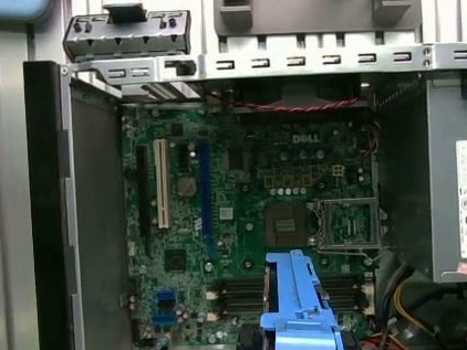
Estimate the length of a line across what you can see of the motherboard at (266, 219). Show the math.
Actual size ≈ 24.8 cm
Opposite edges: (126, 227), (381, 214)
Apparent size = √((381 − 126)² + (227 − 214)²) = 255 px
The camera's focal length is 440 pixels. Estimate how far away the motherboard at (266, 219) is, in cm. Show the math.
Depth = focal length × actual size / apparent size = 440 × 24.8 / 255 = 42.8 cm
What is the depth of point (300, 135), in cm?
42.8
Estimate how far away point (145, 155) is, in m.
0.424
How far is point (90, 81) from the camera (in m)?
0.350
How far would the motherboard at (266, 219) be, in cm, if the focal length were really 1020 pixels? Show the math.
Depth = focal length × actual size / apparent size = 1020 × 24.8 / 255 = 99.2 cm
